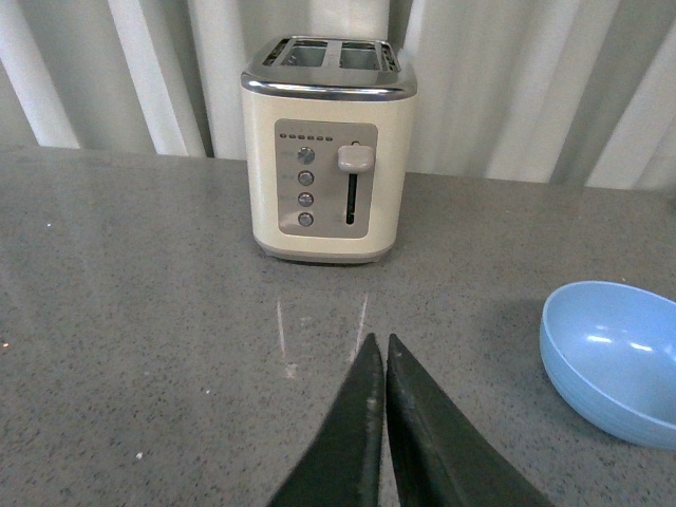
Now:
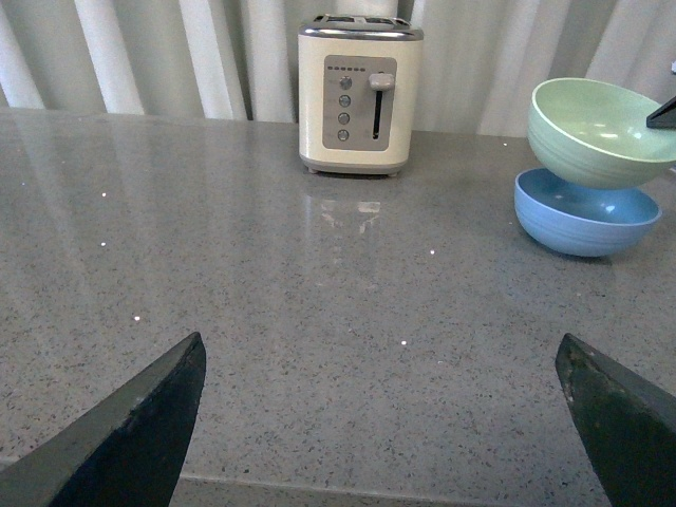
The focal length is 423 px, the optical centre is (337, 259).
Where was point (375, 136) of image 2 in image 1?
[349, 221]
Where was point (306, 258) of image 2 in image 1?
[236, 445]
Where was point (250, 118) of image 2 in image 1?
[210, 154]
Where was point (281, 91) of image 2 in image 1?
hidden
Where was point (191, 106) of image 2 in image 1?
[138, 137]
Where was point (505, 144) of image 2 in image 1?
[521, 195]
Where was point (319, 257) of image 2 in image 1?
[255, 443]
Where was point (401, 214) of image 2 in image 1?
[382, 340]
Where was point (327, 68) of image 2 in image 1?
[280, 136]
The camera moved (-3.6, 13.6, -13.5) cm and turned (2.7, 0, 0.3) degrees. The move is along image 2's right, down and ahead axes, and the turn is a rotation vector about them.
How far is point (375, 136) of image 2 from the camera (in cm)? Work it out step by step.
In image 1: (349, 221)
Lens distortion: small
Corrected for the turn = (349, 221) rotated by (-2.7, 0, -0.3) degrees = (349, 241)
Disparity in y = 241 - 136 = 105 px
Pixels from centre = 241 - 259 = -18 px
Depth = (focal length · move down - pixels from centre · move ahead) / disparity = (423 · 13.6 - (-18) · (-13.5)) / 105 = (5752.8 - 243) / 105 = 5509.8 / 105 = 52.5 cm
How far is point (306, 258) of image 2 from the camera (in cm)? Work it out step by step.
In image 1: (236, 445)
Lens distortion: small
Corrected for the turn = (236, 445) rotated by (-2.7, 0, -0.3) degrees = (235, 470)
Disparity in y = 470 - 258 = 212 px
Pixels from centre = 470 - 259 = 211 px
Depth = (focal length · move down - pixels from centre · move ahead) / disparity = (423 · 13.6 - 211 · (-13.5)) / 212 = (5752.8 - (-2848.5)) / 212 = 8601.3 / 212 = 40.6 cm
